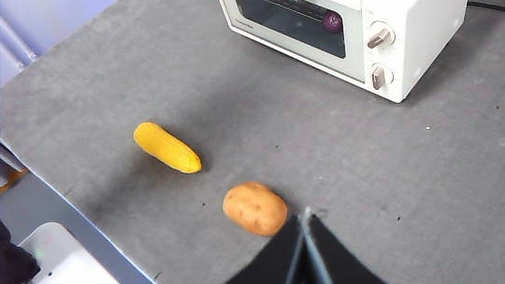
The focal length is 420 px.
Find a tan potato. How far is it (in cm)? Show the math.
Pixel: (252, 205)
Endpoints: (241, 226), (269, 189)
Span in pixels = √((269 − 241)² + (226 − 189)²) = 46 px
Actual span ≈ 6.0 cm
Distance from the camera = focal length × actual span / span in pixels = 420 × 6.0 / 46 = 54.8 cm
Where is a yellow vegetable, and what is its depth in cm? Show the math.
Pixel: (151, 137)
Endpoints: (160, 160), (176, 137)
Span in pixels = √((176 − 160)² + (160 − 137)²) = 28 px
Actual span ≈ 4.1 cm
Distance from the camera = focal length × actual span / span in pixels = 420 × 4.1 / 28 = 61.5 cm
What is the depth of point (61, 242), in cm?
61.1
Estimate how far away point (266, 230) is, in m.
0.539
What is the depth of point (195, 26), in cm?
84.4
